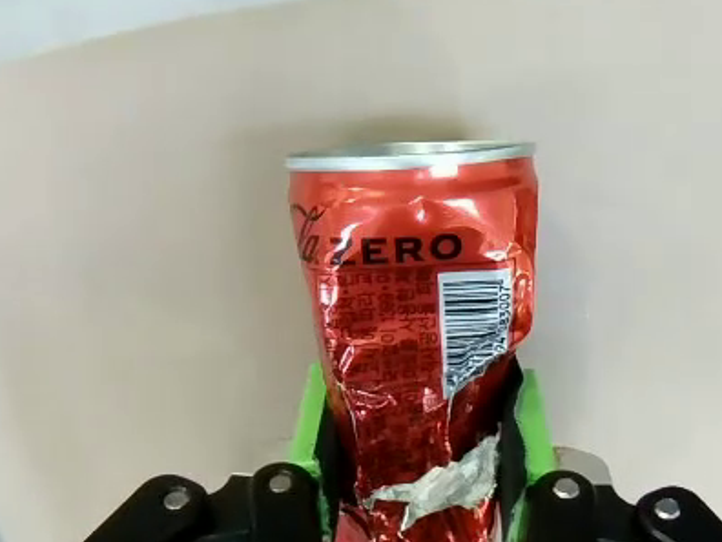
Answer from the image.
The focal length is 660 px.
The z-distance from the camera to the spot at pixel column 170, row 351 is 17.5 cm.
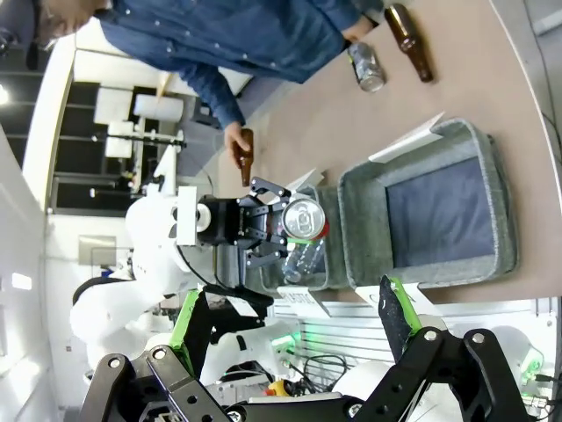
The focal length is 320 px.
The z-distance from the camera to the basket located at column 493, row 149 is 40.4 cm.
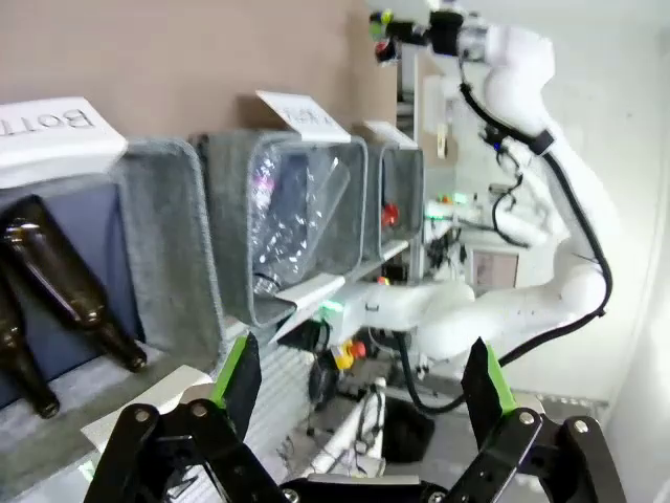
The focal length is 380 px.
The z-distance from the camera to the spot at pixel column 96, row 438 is 22.8 cm.
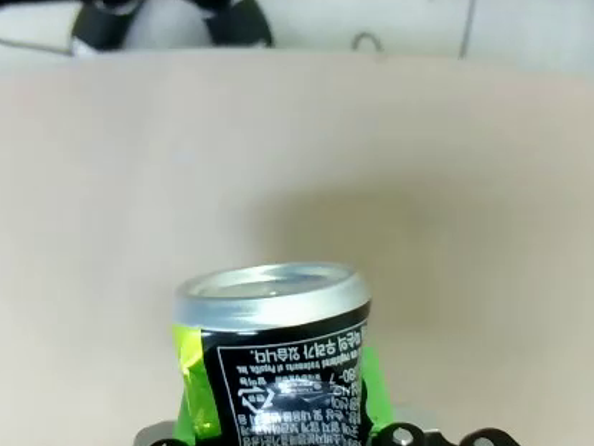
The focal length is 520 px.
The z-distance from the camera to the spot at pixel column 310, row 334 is 10.8 cm.
